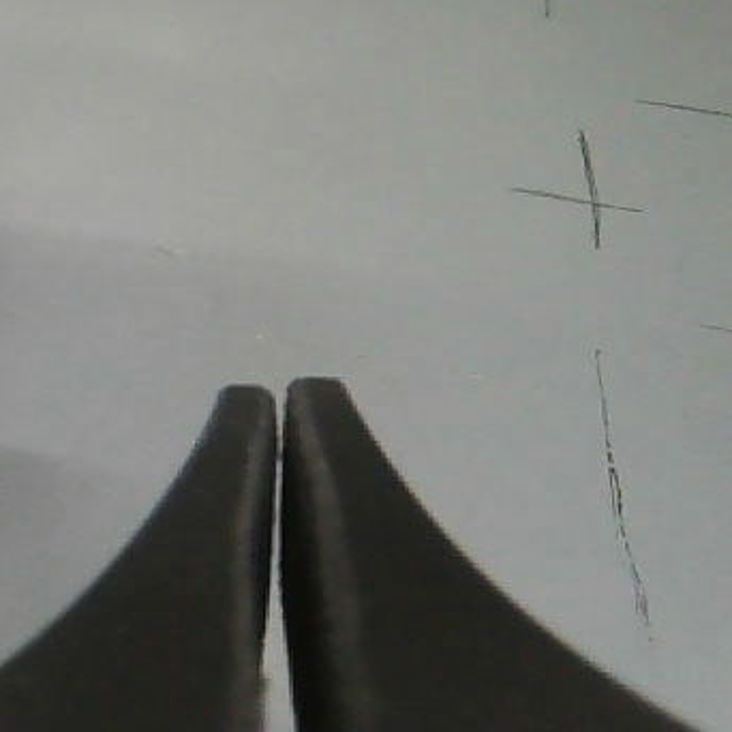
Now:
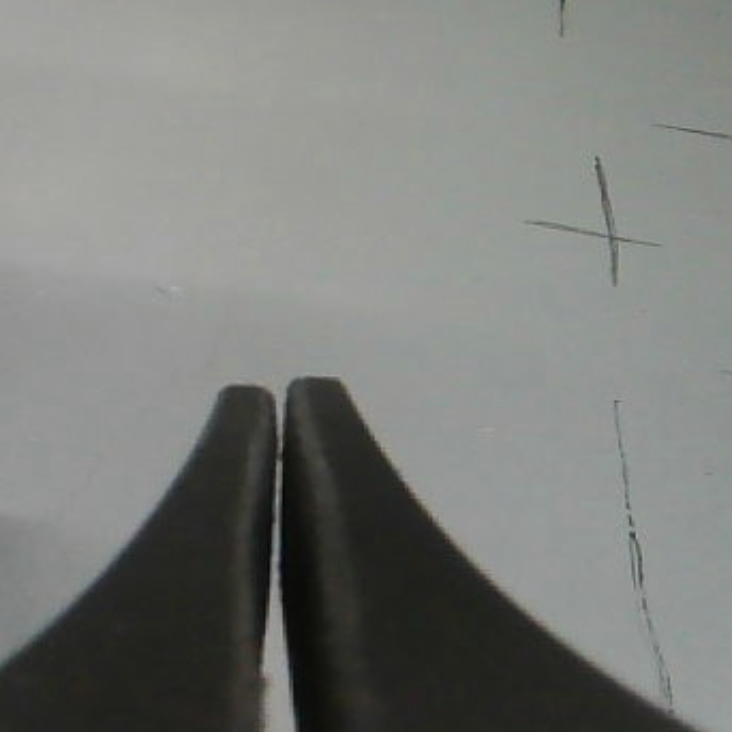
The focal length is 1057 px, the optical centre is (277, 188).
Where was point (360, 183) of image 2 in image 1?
[354, 153]
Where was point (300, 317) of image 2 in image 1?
[298, 276]
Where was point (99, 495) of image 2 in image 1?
[111, 435]
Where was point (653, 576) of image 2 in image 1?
[632, 507]
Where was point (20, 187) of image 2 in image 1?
[28, 157]
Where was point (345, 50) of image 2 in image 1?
[339, 31]
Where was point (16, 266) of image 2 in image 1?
[27, 230]
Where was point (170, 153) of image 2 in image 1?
[171, 126]
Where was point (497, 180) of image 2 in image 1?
[486, 151]
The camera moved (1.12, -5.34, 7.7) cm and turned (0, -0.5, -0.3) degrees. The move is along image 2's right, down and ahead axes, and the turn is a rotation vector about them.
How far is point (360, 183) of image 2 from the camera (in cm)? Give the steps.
In image 1: (354, 153)
Lens distortion: small
Without the rotation = (354, 153) rotated by (0, 0.5, 0.3) degrees = (363, 153)
Parallax in y = 153 - 183 = -30 px
Pixels from centre = 153 - 188 = -35 px
Depth = (focal length * move down - pixels from centre * move ahead) / parallax = (1057 * (-5.34) - (-35) * 7.7) / (-30) = (-5644.38 - (-269.5)) / (-30) = -5374.88 / (-30) = 179.2 cm
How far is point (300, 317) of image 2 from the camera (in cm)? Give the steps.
In image 1: (298, 276)
Lens distortion: small
Without the rotation = (298, 276) rotated by (0, 0.5, 0.3) degrees = (307, 276)
Parallax in y = 276 - 317 = -41 px
Pixels from centre = 276 - 188 = 88 px
Depth = (focal length * move down - pixels from centre * move ahead) / parallax = (1057 * (-5.34) - 88 * 7.7) / (-41) = (-5644.38 - 677.6) / (-41) = -6321.98 / (-41) = 154.2 cm
